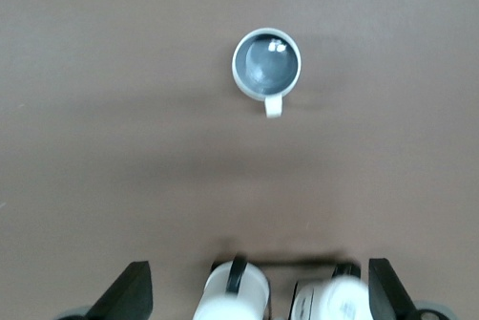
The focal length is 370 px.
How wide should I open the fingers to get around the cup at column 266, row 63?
roughly 9.1 cm
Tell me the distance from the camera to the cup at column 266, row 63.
Around 52.9 cm.
